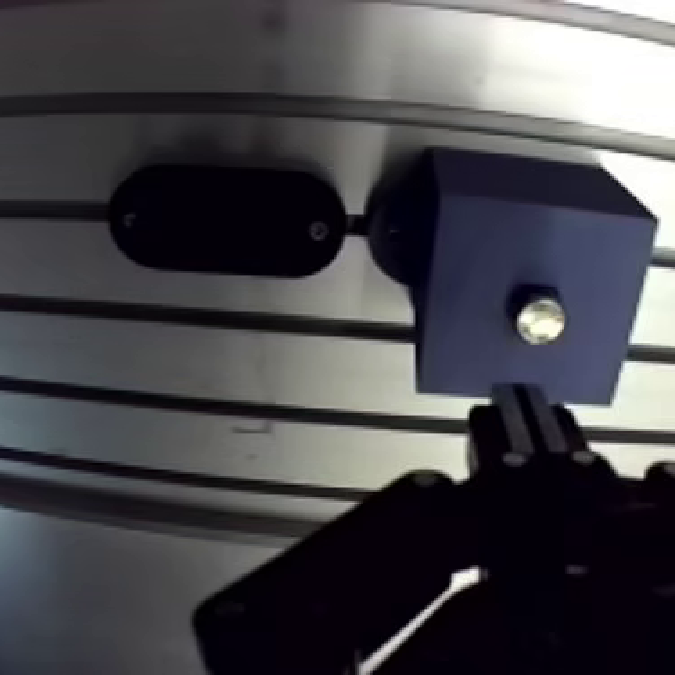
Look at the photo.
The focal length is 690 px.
The black oval fixture has a depth from the camera of 0.277 m.
The true width of the black oval fixture is 0.046 m.
